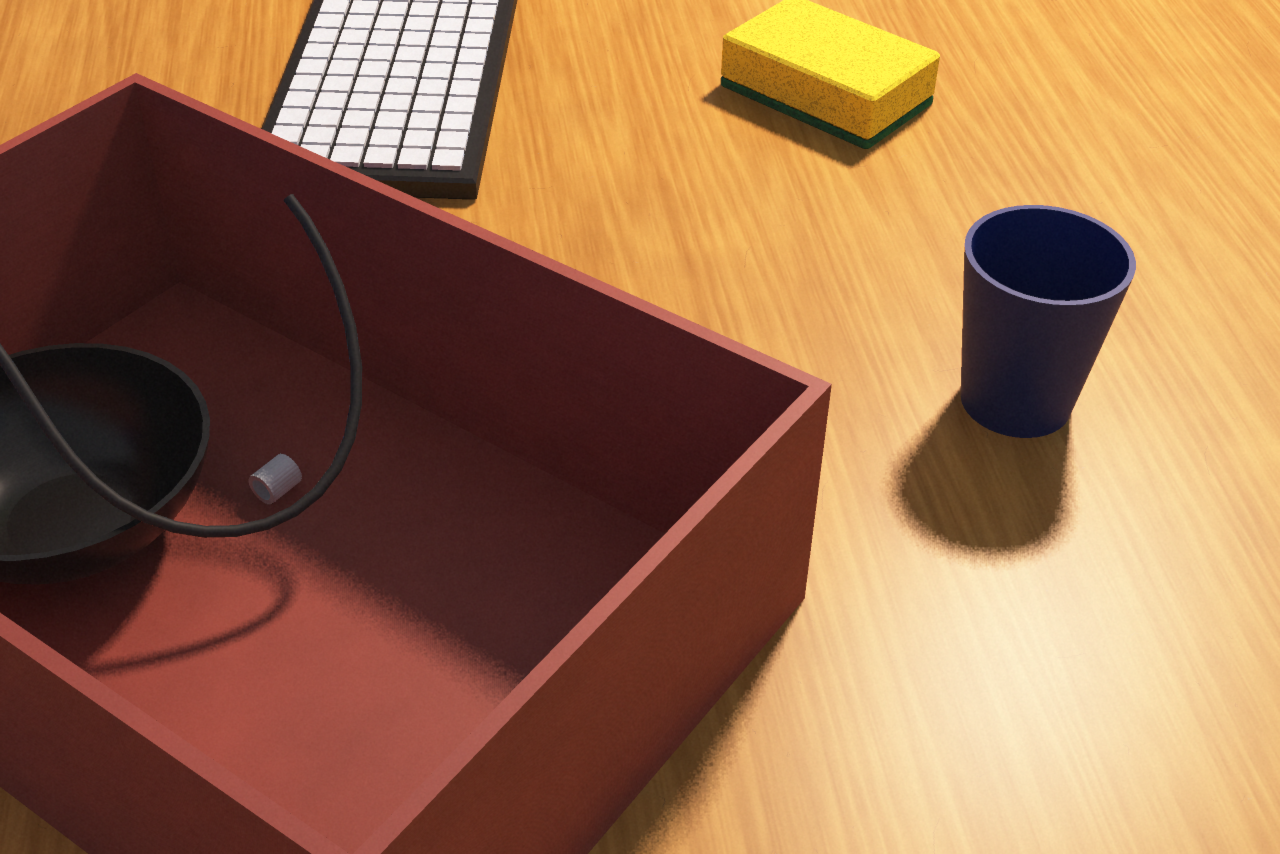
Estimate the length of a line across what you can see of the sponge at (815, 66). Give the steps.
Physical span ≈ 12.7 cm
Endpoints: (728, 32), (923, 109)
Span in pixels = sqrt((923 - 728)^2 + (109 - 32)^2) = 210 px
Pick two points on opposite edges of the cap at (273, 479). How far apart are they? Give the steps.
Physical span ≈ 2.4 cm
Endpoints: (255, 494), (295, 463)
Span in pixels = sqrt((295 - 255)^2 + (494 - 463)^2) = 51 px
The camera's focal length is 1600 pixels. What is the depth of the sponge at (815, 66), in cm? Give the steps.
Depth = focal length * physical span / span in pixels = 1600 * 12.7 / 210 = 96.8 cm
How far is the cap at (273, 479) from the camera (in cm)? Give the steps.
Depth = focal length * physical span / span in pixels = 1600 * 2.4 / 51 = 75.3 cm
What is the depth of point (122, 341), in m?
0.793
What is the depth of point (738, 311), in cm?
82.3
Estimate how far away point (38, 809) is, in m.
0.588
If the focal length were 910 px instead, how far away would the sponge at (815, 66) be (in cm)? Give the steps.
Depth = focal length * physical span / span in pixels = 910 * 12.7 / 210 = 55.0 cm
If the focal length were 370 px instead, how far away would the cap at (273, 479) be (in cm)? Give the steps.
Depth = focal length * physical span / span in pixels = 370 * 2.4 / 51 = 17.4 cm
